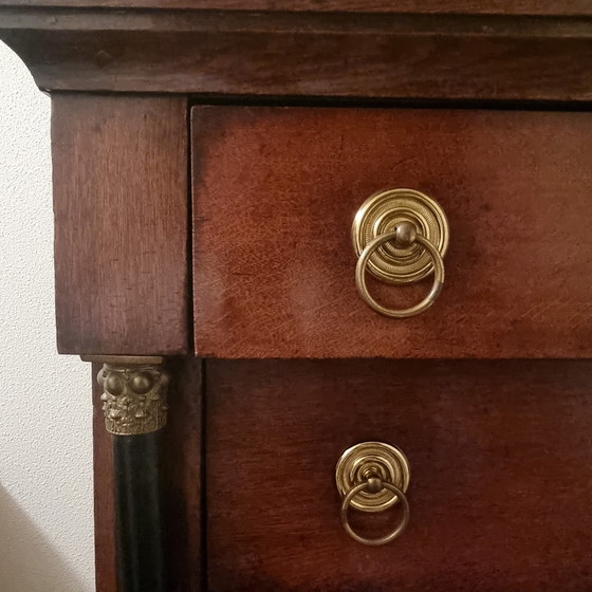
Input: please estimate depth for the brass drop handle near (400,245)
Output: about 46.8cm
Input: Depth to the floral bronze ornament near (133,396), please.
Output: about 49.1cm
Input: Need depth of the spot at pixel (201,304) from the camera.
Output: about 47.2cm
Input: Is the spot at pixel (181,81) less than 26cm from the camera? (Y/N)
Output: N
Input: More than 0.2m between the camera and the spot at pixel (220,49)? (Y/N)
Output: Y
